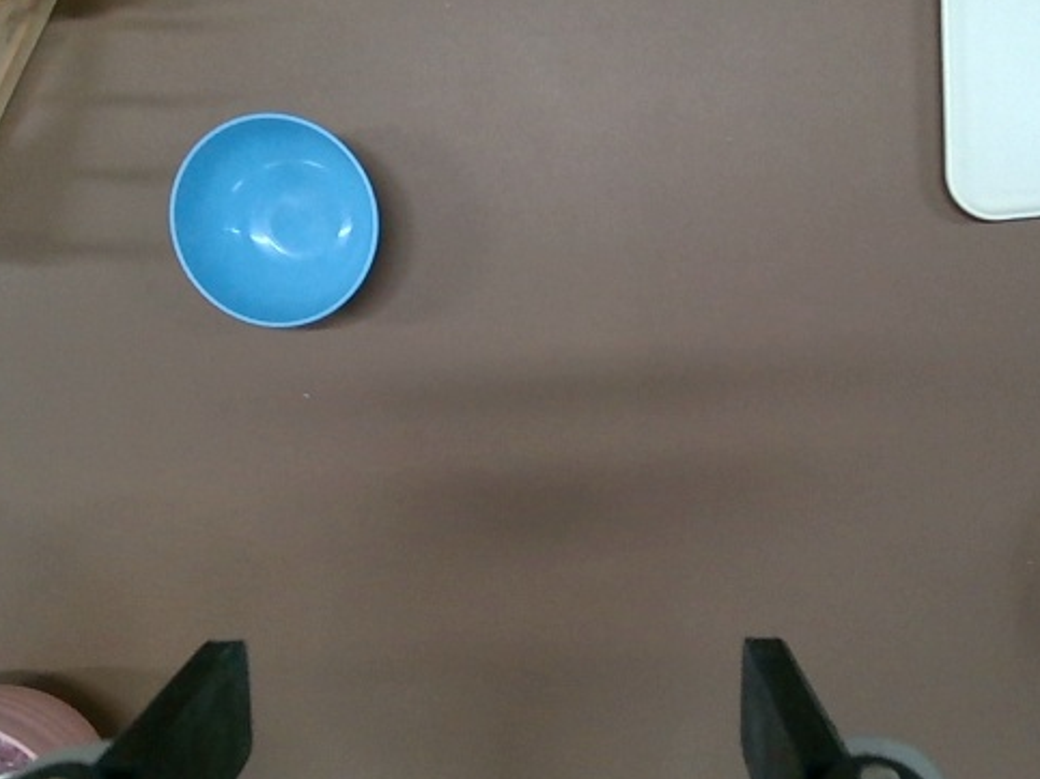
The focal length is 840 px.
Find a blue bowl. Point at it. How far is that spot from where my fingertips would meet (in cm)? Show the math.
Where the fingertips would meet: pixel (499, 656), depth ≈ 16.4 cm
Blue bowl: pixel (274, 203), depth ≈ 56.2 cm
Ahead = object depth - fingertip depth = 56.2 - 16.4 = 39.8 cm
Right of the fingertips ≈ -17.7 cm
Down from the fingertips ≈ -15.6 cm
Distance = sqrt(ahead^2 + right^2 + down^2) = sqrt(39.8^2 + (-17.7)^2 + (-15.6)^2) = 46.3 cm
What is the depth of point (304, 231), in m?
0.567
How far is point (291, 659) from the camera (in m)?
0.625
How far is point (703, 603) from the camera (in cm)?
60.2
